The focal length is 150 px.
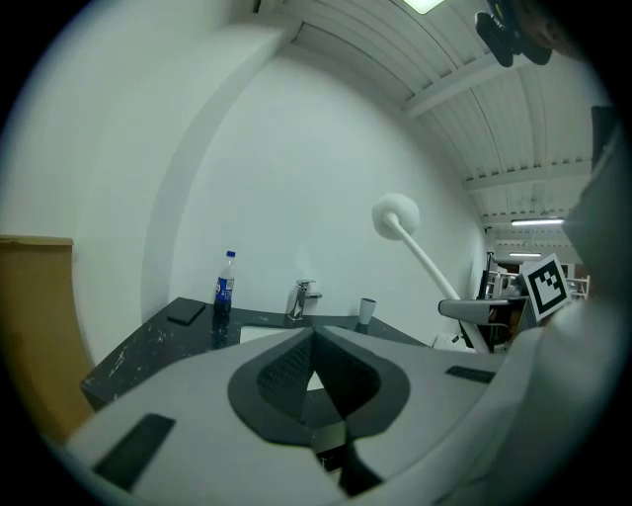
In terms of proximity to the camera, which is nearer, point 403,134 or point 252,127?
point 252,127

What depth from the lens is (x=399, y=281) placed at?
1132mm

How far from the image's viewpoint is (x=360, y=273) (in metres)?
0.954

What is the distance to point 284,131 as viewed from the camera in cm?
69.3

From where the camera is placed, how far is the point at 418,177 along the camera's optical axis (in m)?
1.245

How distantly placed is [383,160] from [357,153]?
10.76 inches

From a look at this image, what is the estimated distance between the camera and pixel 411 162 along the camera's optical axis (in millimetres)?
1196

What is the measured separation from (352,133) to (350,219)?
64.9 cm

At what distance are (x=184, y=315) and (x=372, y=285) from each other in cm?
106.3

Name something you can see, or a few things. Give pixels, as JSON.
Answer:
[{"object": "brush", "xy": [415, 253]}]

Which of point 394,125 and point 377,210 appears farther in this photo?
point 394,125

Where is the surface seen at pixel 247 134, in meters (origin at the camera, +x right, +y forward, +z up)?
(-0.364, 0.611, 0.615)

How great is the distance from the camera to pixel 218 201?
0.588 meters

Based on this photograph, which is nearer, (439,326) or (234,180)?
(234,180)

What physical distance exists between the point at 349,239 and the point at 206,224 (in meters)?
0.768

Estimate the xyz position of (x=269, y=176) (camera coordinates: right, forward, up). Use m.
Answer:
(-0.244, 0.682, 0.387)

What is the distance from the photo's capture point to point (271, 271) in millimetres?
724

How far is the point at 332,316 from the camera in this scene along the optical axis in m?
0.865
